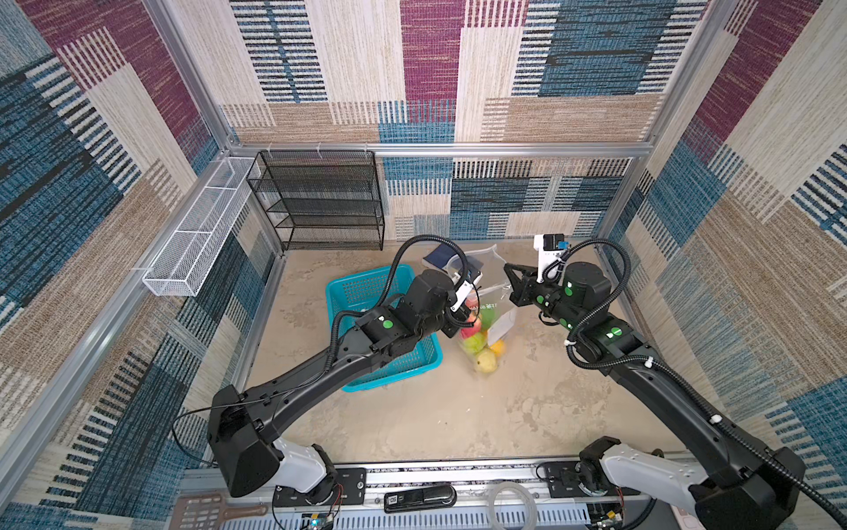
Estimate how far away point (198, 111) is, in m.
0.84
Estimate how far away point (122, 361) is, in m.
0.62
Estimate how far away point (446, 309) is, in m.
0.63
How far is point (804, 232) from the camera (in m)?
0.58
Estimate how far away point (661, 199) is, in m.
0.94
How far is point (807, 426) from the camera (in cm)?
59.2
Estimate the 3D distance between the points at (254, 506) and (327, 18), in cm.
106.3
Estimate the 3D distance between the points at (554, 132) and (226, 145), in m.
0.91
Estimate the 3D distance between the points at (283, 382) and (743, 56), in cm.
105.6
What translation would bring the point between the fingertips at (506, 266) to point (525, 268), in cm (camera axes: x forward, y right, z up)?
-6.9, 2.1, -0.6
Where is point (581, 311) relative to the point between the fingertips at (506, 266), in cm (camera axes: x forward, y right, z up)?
-17.8, 8.1, -7.9
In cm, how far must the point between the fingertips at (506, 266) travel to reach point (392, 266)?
26.8
